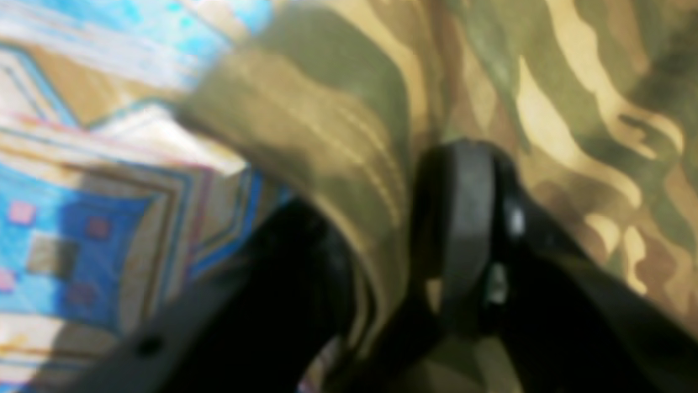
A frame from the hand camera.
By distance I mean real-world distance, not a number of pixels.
The straight-line distance between the spot at pixel (242,1) and the spot at pixel (172,78) is 0.032m.
The depth of the spot at pixel (119,7) is 0.138m.
In the real scene, the spot at pixel (77,109) and the spot at pixel (119,7) are separated by 0.031m, point to point.
